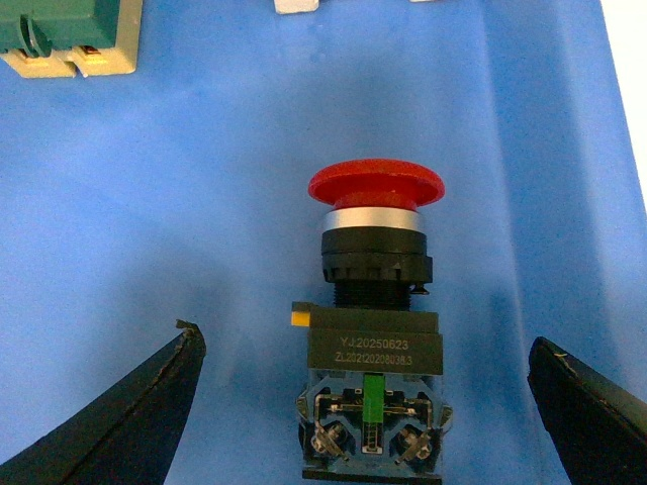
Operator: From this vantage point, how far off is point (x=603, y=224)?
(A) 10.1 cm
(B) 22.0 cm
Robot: (A) 10.1 cm
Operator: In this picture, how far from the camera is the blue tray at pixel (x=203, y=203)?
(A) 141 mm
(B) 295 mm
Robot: (A) 141 mm
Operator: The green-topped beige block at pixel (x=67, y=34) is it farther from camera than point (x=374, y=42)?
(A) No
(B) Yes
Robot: (A) No
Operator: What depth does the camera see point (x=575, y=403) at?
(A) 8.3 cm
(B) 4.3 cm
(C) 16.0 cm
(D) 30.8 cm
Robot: (A) 8.3 cm
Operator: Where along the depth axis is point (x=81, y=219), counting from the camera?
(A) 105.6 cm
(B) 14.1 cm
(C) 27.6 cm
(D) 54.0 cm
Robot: (B) 14.1 cm
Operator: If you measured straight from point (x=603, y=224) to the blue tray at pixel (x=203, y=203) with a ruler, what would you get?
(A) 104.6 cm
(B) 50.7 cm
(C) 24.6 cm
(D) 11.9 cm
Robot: (D) 11.9 cm
